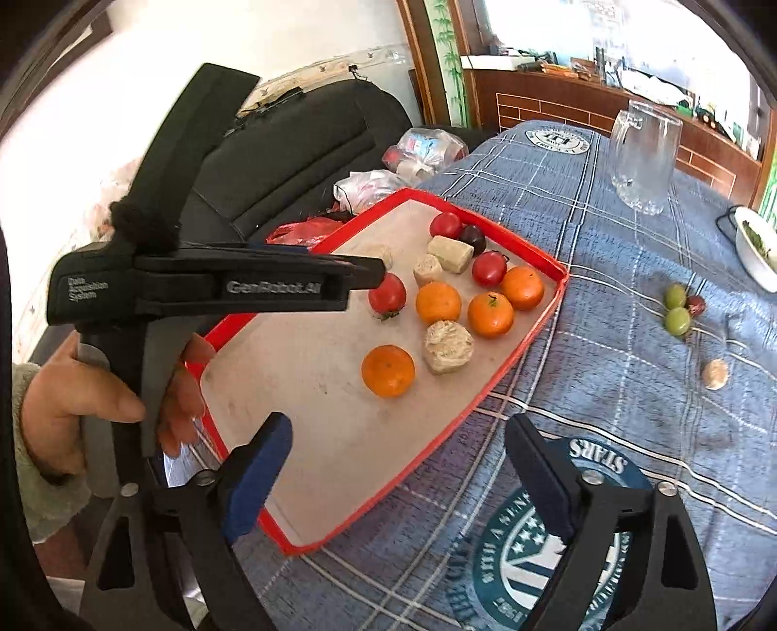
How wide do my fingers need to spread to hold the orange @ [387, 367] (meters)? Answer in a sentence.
The width of the orange @ [387, 367] is 0.04 m.
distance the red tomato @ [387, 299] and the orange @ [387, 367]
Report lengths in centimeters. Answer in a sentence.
A string stretched from the red tomato @ [387, 299] to the orange @ [387, 367] would measure 6 cm.
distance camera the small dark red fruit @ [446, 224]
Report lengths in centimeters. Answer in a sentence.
The small dark red fruit @ [446, 224] sits 27 cm from the camera.
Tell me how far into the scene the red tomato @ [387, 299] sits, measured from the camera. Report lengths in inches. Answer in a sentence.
Relative to the camera, the red tomato @ [387, 299] sits at a depth of 9 in.
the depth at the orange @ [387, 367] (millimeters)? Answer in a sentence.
The estimated depth of the orange @ [387, 367] from the camera is 197 mm.
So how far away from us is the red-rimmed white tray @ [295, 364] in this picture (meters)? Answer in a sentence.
From the viewpoint of this photo, the red-rimmed white tray @ [295, 364] is 0.24 m away.
